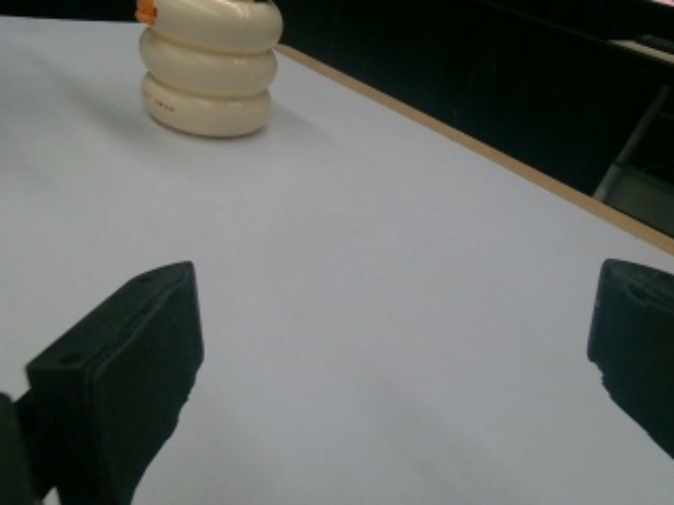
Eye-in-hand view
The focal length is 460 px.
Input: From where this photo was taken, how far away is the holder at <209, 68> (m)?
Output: 0.327 m.
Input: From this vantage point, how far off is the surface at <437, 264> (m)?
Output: 0.289 m.
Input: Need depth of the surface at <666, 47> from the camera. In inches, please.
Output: 46.1 in.
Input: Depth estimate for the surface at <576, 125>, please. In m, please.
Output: 1.509 m.
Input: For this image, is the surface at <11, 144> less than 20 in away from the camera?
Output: Yes.
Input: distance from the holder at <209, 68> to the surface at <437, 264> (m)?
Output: 0.210 m.
